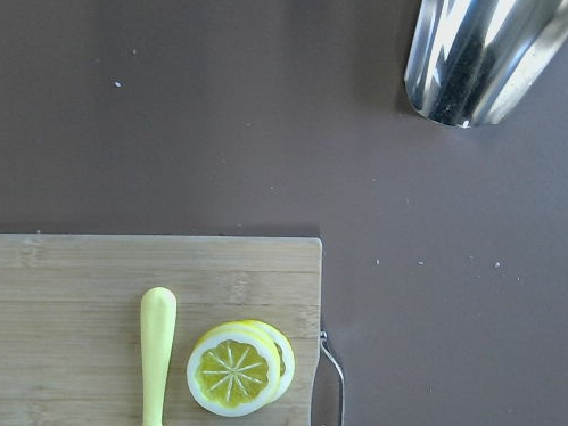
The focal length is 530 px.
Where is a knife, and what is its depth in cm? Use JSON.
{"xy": [159, 301], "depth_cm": 33.3}
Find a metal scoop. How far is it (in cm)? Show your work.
Pixel: (501, 9)
Endpoints: (421, 10), (561, 43)
Size in the image = √((561 − 421)² + (43 − 10)²) = 144 px
Actual size ≈ 8.6 cm
Depth = focal length × actual size / size in the image = 530 × 8.6 / 144 = 31.7 cm
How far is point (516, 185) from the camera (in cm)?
35.1
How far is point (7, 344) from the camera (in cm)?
34.4
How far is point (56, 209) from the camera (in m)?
0.35
